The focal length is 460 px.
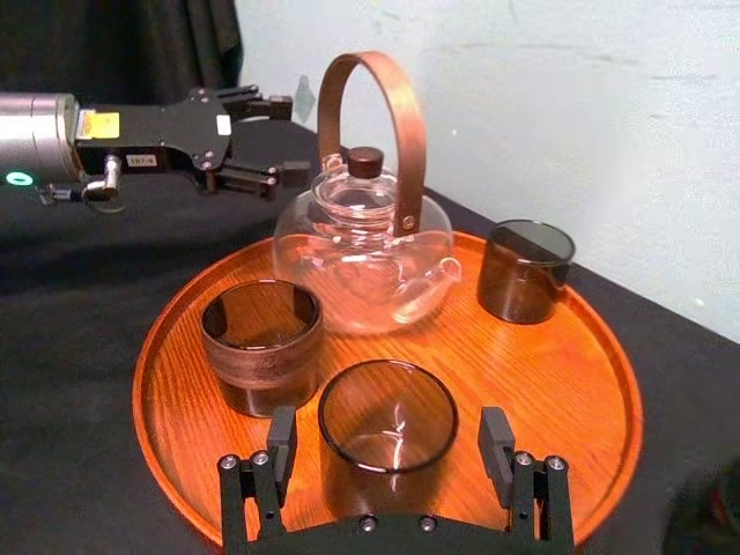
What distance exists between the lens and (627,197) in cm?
40.2

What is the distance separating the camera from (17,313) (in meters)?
0.36

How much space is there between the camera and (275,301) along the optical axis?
12.06 inches

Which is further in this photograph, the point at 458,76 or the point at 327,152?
the point at 458,76

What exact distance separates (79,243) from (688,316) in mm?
578

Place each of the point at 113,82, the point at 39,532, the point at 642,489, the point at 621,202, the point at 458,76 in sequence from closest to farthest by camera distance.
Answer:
the point at 39,532 < the point at 642,489 < the point at 621,202 < the point at 458,76 < the point at 113,82

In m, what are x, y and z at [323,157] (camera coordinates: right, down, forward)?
(-0.041, -0.105, 0.377)

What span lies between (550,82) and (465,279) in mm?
203

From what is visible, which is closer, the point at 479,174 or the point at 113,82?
the point at 479,174

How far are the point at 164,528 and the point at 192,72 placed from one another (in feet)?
2.89

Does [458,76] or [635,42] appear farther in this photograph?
[458,76]

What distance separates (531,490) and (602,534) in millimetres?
127

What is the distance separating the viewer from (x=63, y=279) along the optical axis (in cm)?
40.5

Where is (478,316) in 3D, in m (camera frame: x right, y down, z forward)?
(0.086, 0.026, 0.371)

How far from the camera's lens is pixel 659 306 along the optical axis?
1.306 feet

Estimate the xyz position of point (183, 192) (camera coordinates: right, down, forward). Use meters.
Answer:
(-0.235, -0.114, 0.563)

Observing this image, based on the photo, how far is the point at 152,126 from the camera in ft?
1.03

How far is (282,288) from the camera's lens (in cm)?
30.0

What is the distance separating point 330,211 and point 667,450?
26.3cm

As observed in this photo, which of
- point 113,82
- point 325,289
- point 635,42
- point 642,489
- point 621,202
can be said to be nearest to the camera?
point 642,489

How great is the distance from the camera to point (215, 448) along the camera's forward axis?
10.25 inches

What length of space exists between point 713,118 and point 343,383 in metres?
0.34

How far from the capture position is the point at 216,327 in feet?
0.93
